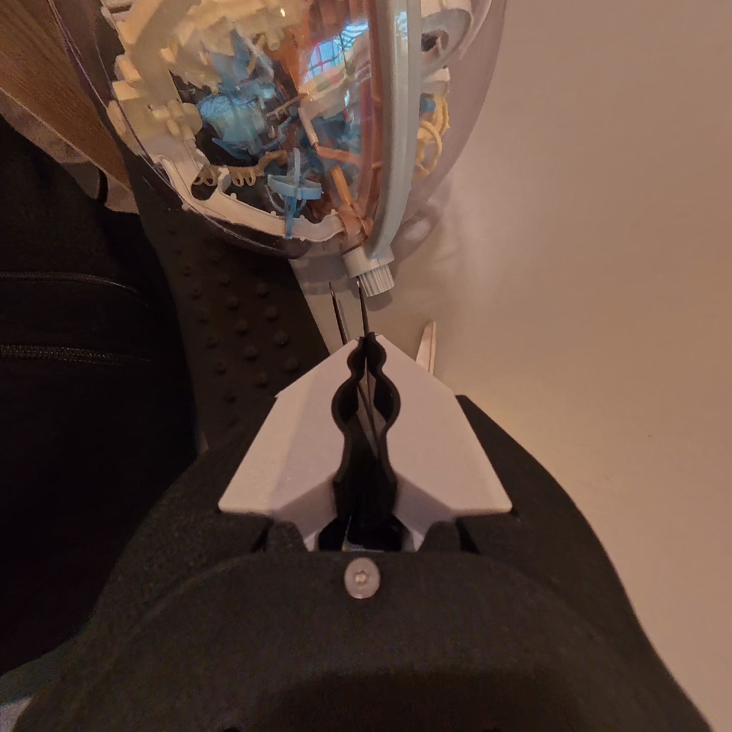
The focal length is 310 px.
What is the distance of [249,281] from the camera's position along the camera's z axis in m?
0.23

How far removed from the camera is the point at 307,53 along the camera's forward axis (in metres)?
0.10

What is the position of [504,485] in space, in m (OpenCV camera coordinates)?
(0.031, 0.027, 0.068)

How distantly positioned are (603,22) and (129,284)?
40.1 centimetres

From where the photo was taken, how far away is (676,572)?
6.46 inches

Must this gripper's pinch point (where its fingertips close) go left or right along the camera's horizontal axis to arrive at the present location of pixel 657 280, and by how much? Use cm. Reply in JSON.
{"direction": "right", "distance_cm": 18.4}

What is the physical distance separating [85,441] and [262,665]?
0.18 meters

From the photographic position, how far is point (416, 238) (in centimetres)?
23.5

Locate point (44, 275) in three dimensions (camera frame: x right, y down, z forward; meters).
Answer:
(-0.171, -0.048, 0.163)

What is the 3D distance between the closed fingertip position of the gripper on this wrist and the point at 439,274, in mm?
105

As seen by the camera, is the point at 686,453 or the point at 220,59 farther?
the point at 686,453

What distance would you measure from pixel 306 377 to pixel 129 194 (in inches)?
38.54

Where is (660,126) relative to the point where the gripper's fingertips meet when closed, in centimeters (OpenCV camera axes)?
(20.4, -15.2, 6.1)

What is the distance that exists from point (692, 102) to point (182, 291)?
388 millimetres

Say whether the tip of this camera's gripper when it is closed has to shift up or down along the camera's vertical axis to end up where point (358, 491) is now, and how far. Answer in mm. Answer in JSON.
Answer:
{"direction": "down", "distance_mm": 93}

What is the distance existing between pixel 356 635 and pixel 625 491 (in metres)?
0.20

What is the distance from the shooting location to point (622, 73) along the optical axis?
227mm

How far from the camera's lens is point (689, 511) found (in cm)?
16.8

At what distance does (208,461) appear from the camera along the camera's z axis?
0.239ft

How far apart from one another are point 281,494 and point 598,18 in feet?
1.31

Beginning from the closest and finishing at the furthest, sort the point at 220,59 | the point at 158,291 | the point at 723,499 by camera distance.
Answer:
the point at 220,59 → the point at 723,499 → the point at 158,291

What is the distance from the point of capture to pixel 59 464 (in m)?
0.15

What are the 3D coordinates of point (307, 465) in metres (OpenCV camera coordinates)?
(-0.014, 0.023, 0.072)

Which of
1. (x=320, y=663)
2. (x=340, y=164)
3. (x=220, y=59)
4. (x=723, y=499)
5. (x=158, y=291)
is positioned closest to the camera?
(x=320, y=663)

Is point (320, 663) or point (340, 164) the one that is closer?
point (320, 663)

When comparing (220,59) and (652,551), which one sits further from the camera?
(652,551)

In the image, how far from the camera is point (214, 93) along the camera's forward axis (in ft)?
0.35
